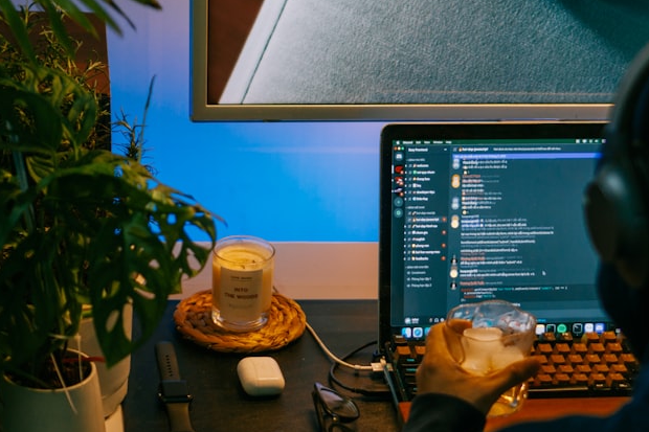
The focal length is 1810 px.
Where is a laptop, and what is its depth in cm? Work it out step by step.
Location: (497, 251)
Endpoints: (424, 123), (589, 412)
Size in pixels = sqrt((589 - 424)**2 + (412 - 123)**2) = 333 px
Physical size ~ 37.2 cm
Depth = focal length * physical size / size in pixels = 1810 * 37.2 / 333 = 202.2 cm
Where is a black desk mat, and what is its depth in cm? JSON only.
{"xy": [292, 413], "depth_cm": 194.1}
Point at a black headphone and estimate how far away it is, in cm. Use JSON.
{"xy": [635, 161], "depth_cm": 134.6}
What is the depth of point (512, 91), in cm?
222.9
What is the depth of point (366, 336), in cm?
211.6
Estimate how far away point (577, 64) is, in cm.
223.3
